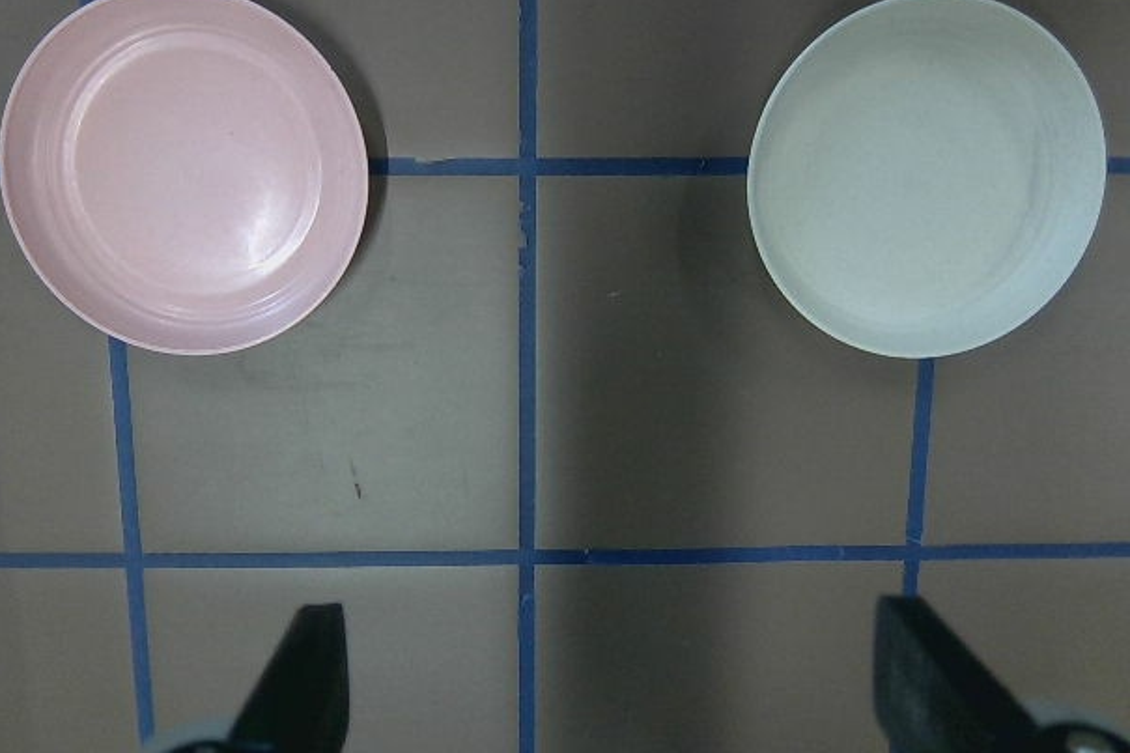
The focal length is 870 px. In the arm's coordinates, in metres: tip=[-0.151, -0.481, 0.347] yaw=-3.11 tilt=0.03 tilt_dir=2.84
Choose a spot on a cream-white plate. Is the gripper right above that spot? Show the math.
Cream-white plate: pixel (925, 174)
Going straight down, the gripper lands at: (547, 331)
Error right in the image ≈ 0.219 m
Error up in the image ≈ 0.088 m
Image right, in the arm's axes = (cos(yaw), sin(yaw)) = (cos(-3.11), sin(-3.11)) = (-1.000, -0.032)
Image up, in the arm's axes = (-sin(yaw), cos(yaw)) = (0.032, -1.000)
Move = error right × image right + error up × image up = 0.219 × (-1.000, -0.032) + 0.088 × (0.032, -1.000) = (-0.216, -0.095) m
Target = tip + move = (-0.151, -0.481) + (-0.216, -0.095) = (-0.367, -0.576) m
Distance to move = √((-0.216)² + (-0.095)²) = 0.236 m
Lined up (within 0.02 m)? 0.236 ≥ 0.02, so no
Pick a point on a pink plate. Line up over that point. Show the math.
Pink plate: pixel (183, 167)
Going straight down, the gripper lands at: (547, 331)
Error right in the image ≈ -0.206 m
Error up in the image ≈ 0.101 m
Image right, in the arm's axes = (cos(yaw), sin(yaw)) = (cos(-3.11), sin(-3.11)) = (-1.000, -0.032)
Image up, in the arm's axes = (-sin(yaw), cos(yaw)) = (0.032, -1.000)
Move = error right × image right + error up × image up = -0.206 × (-1.000, -0.032) + 0.101 × (0.032, -1.000) = (0.209, -0.094) m
Target = tip + move = (-0.151, -0.481) + (0.209, -0.094) = (0.058, -0.575) m
Distance to move = √(0.209² + (-0.094)²) = 0.229 m
Lined up before the move (within 0.02 m)? 0.229 ≥ 0.02, so no
